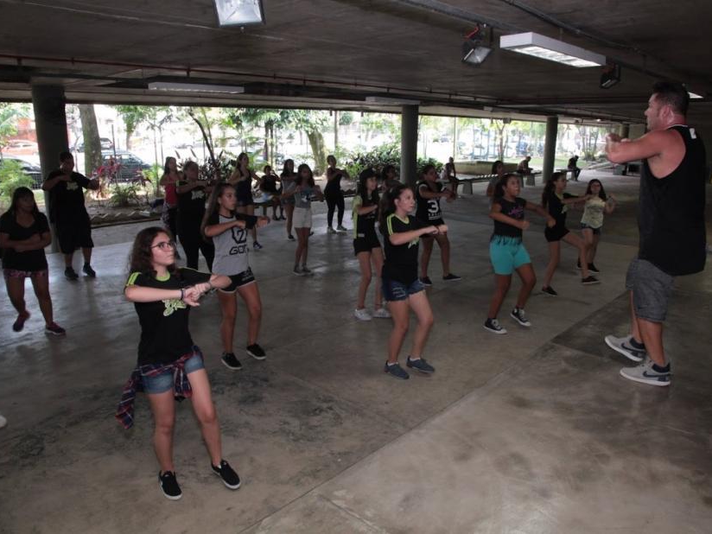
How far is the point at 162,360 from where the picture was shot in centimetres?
301

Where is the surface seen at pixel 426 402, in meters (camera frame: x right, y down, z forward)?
(0.55, 1.06, 4.41)

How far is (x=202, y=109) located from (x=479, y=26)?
17.8 meters

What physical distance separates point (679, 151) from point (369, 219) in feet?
9.77

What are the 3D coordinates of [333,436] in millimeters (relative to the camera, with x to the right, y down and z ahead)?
(-153, 1178, 3911)

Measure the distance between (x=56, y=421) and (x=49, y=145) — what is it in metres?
6.95

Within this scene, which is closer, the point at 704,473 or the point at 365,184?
the point at 704,473

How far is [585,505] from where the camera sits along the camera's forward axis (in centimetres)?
317

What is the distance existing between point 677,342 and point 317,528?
14.3 feet

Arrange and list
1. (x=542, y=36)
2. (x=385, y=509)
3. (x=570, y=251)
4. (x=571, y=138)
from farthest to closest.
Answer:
(x=571, y=138)
(x=570, y=251)
(x=542, y=36)
(x=385, y=509)

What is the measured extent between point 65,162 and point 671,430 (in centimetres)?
744

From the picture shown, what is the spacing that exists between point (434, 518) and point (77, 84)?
9498 mm

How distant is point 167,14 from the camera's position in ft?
16.6

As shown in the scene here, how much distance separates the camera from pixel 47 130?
9.46 meters

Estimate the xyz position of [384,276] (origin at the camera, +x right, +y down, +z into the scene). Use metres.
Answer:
(0.23, 0.07, 4.57)

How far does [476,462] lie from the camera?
3.59m

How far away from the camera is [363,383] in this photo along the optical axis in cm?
473

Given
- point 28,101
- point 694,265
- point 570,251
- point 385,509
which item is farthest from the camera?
point 28,101

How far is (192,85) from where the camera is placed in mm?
8831

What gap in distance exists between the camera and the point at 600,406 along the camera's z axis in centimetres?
432

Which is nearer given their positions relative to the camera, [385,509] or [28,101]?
[385,509]

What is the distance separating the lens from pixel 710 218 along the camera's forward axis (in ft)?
47.7

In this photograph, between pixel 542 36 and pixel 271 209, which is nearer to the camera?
pixel 542 36
